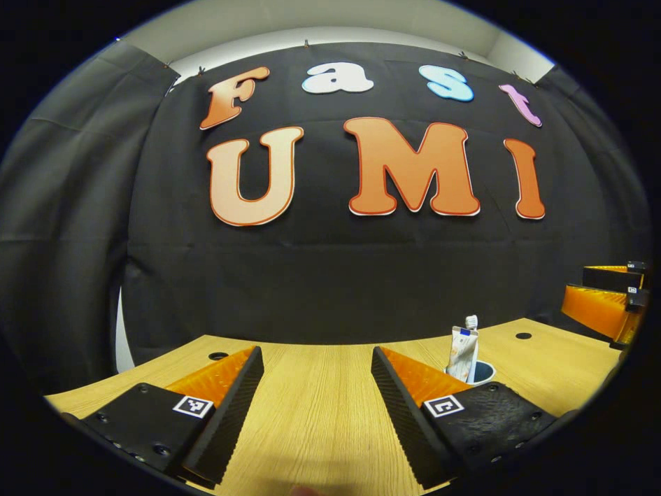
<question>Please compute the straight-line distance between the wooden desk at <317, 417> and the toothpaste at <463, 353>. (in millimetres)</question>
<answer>281 mm.</answer>
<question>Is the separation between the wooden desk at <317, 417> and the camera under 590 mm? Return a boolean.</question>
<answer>True</answer>
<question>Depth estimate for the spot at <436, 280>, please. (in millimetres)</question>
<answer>631 mm.</answer>
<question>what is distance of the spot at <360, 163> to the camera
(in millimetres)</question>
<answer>617 mm.</answer>
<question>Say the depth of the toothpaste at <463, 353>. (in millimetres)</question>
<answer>265 mm.</answer>
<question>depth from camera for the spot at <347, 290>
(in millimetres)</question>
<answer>649 mm.</answer>
